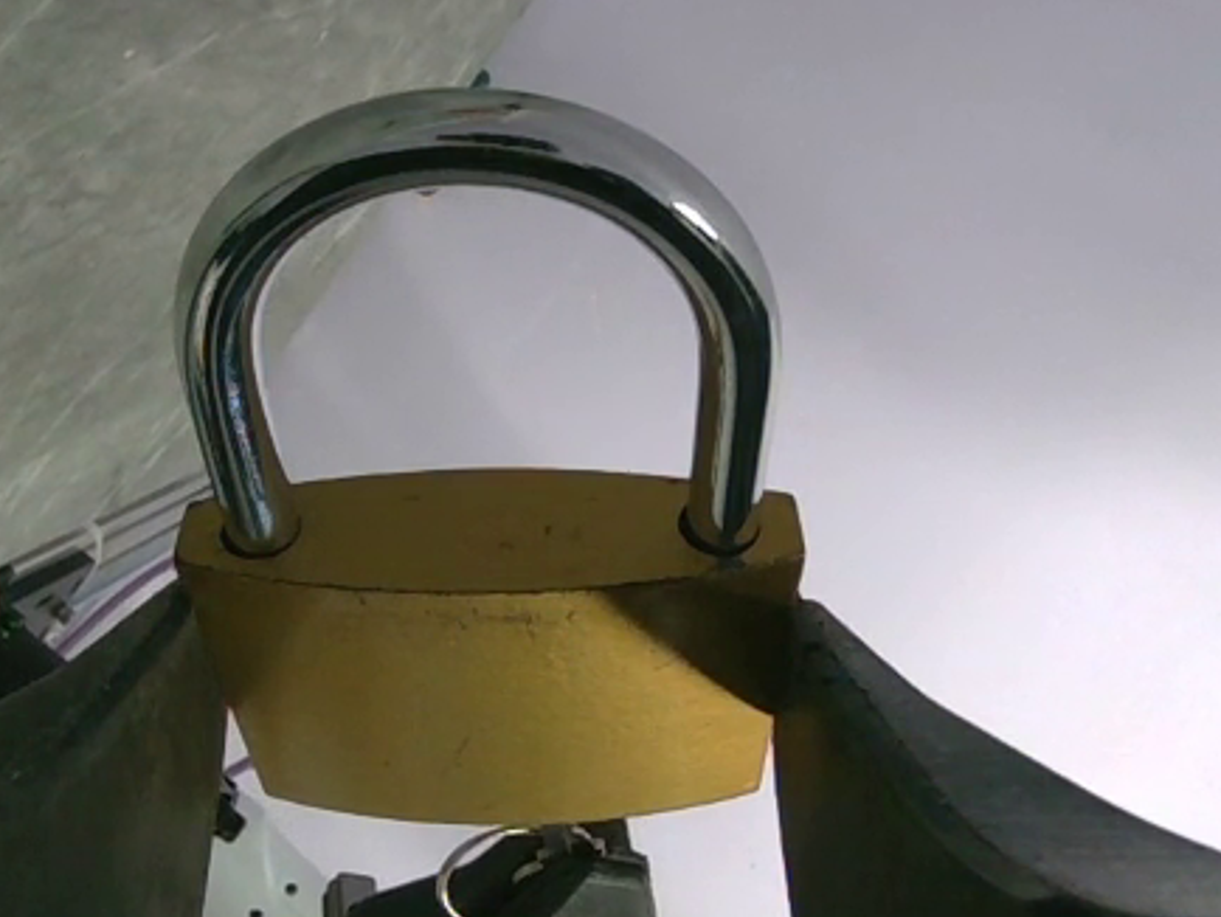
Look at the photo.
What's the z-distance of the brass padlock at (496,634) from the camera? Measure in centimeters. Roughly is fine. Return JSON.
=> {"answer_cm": 12}
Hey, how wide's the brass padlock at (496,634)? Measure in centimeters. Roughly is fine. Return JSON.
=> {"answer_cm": 6}
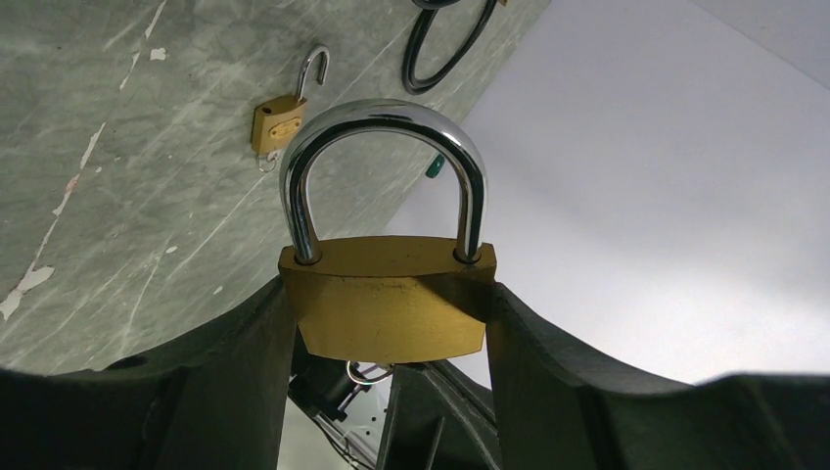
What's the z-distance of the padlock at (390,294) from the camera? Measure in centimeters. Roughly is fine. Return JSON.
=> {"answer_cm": 13}
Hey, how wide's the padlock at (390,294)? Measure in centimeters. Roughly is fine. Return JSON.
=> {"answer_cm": 5}
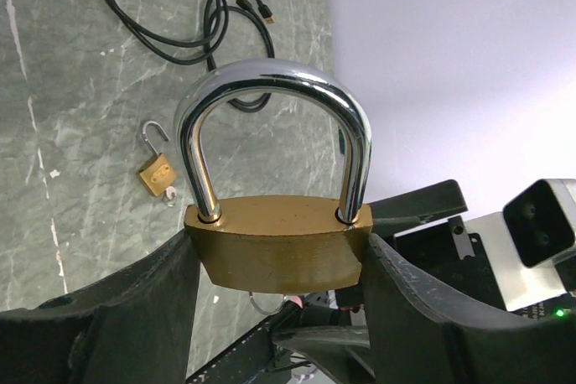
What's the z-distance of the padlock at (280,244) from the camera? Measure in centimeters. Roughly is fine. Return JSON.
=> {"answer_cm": 12}
